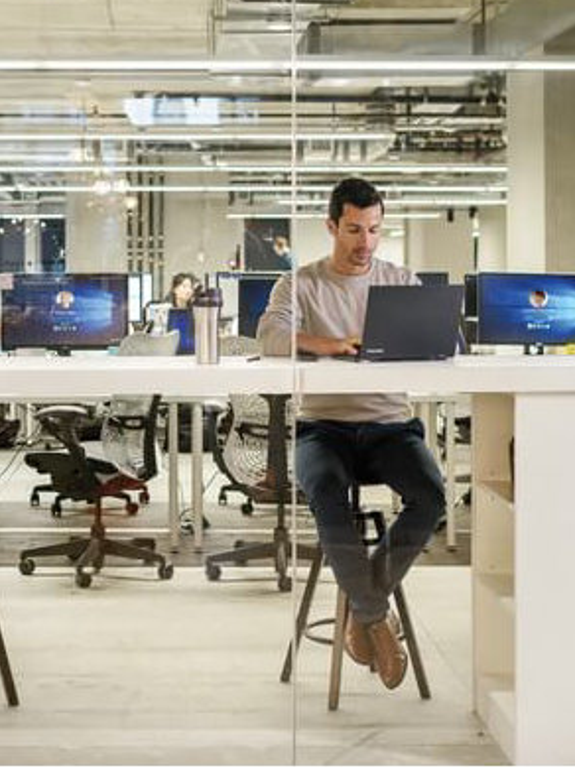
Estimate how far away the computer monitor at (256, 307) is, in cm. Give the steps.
Endpoints: (265, 273), (240, 335)
Actual size ≈ 21.7 cm
Size in pixels = sqrt((265 - 240)^2 + (335 - 273)^2) = 67 px
Focal length ≈ 1130 px
Depth = focal length * actual size / size in pixels = 1130 * 21.7 / 67 = 366.0 cm
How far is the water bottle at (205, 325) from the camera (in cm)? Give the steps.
Endpoints: (205, 286), (205, 364)
Actual size ≈ 24.3 cm
Size in pixels = 364 - 286 = 78 px
Depth = focal length * actual size / size in pixels = 1130 * 24.3 / 78 = 352.0 cm
